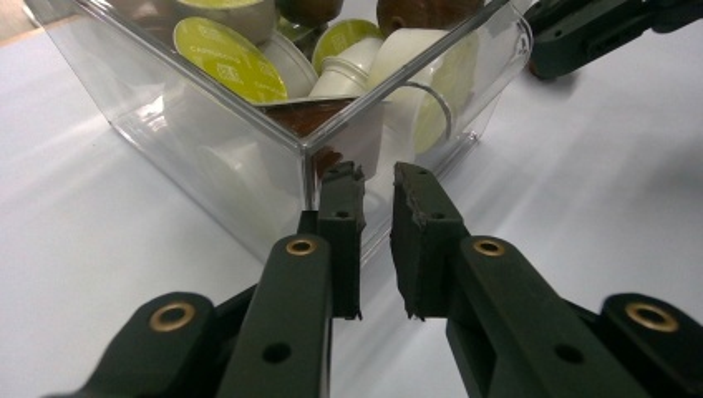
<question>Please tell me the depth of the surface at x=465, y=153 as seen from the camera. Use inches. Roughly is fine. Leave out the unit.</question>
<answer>9</answer>
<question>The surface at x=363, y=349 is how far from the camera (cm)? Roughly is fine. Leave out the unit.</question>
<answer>16</answer>
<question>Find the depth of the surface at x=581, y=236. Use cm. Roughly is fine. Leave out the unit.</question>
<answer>20</answer>
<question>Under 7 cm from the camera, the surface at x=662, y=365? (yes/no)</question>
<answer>yes</answer>
